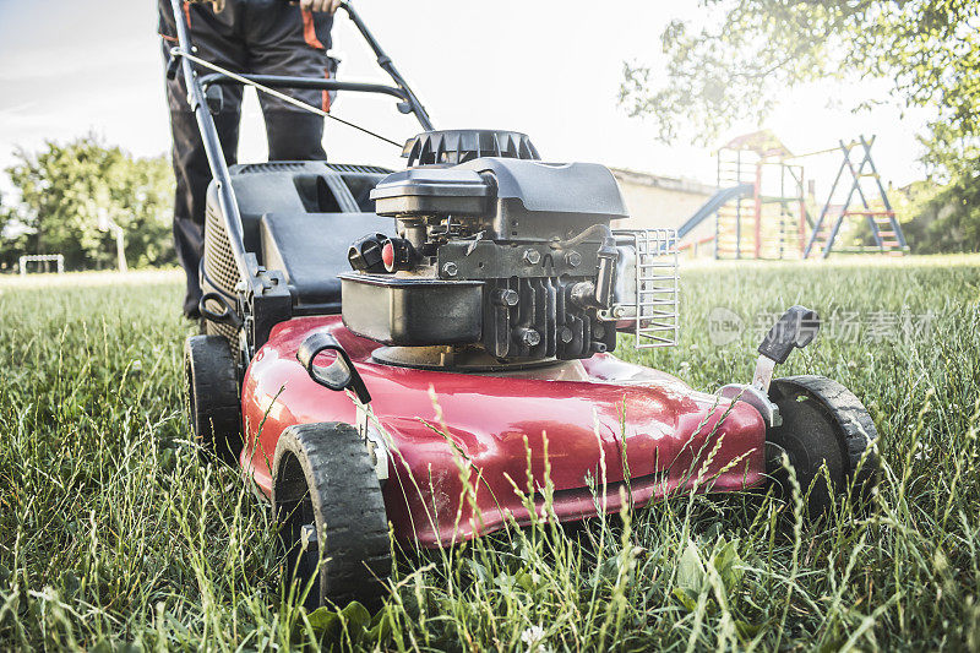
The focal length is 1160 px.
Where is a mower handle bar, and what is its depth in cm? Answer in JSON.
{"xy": [301, 85], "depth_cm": 187.5}
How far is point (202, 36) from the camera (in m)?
2.12
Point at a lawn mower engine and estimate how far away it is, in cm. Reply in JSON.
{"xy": [493, 257], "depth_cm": 137.9}
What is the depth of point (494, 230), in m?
1.37
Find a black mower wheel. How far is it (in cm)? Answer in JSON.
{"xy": [331, 515], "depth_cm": 109.0}
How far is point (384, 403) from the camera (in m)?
1.29
